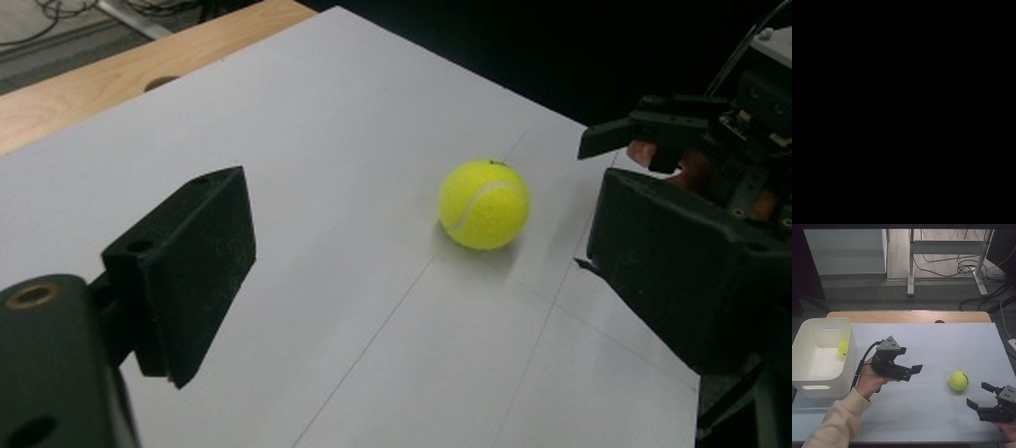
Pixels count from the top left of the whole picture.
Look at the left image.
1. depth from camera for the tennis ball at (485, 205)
274 mm
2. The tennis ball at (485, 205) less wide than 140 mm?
Yep
